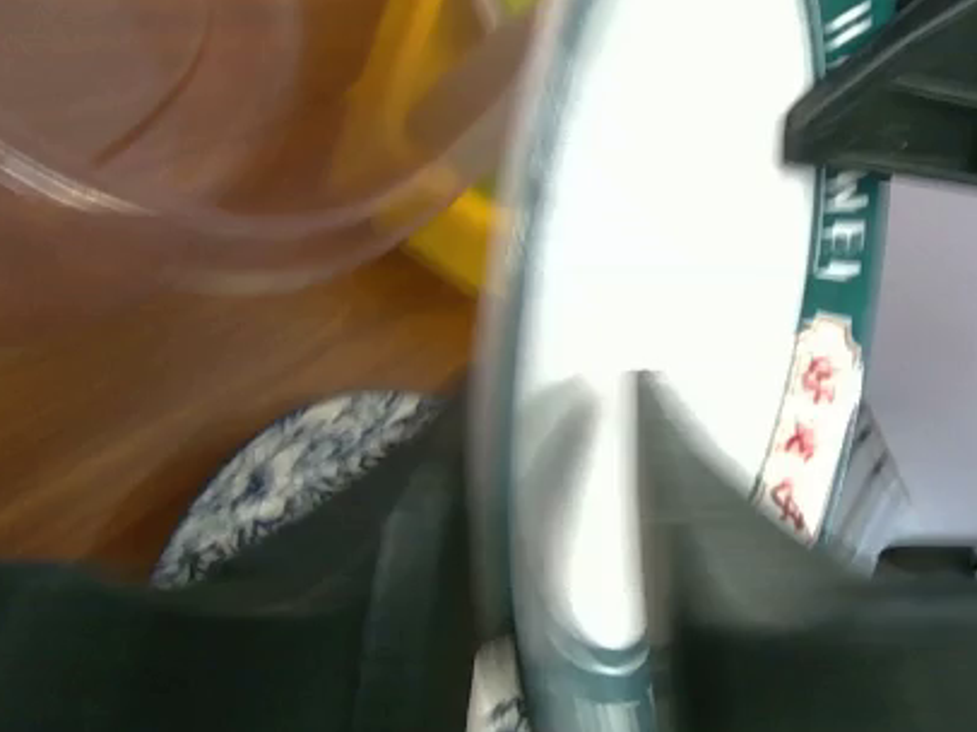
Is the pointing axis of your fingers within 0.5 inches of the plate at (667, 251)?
no
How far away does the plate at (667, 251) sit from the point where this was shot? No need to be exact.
8 inches
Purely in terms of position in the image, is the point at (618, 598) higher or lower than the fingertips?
lower
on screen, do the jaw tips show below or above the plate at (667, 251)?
below
